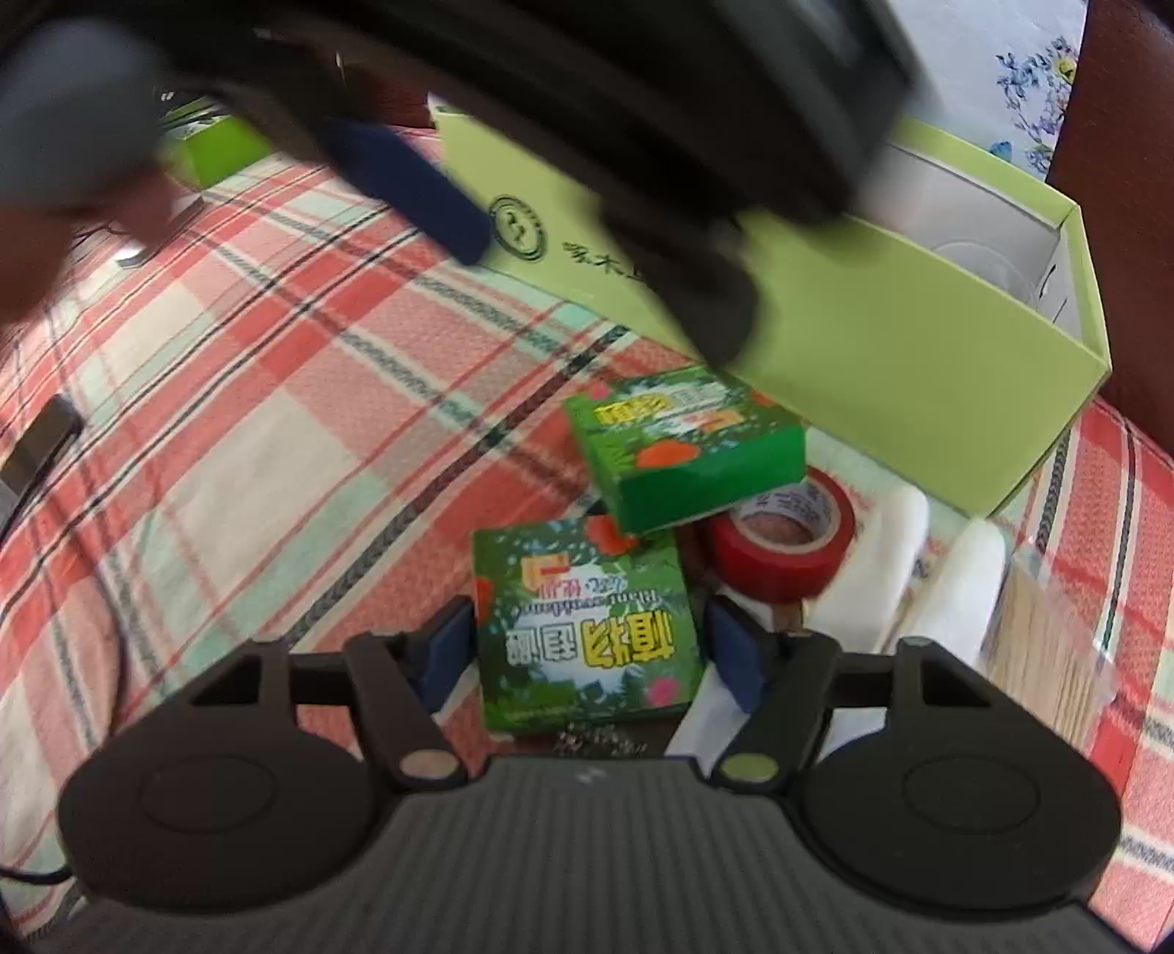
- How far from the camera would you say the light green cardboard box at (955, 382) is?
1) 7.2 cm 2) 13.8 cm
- 2)
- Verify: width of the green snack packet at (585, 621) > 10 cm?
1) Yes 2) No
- 2)
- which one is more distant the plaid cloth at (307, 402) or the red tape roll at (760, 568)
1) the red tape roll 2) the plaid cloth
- 2)
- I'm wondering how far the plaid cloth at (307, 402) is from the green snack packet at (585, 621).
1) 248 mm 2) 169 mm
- 2)
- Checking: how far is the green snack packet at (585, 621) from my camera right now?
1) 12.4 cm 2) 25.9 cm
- 1)
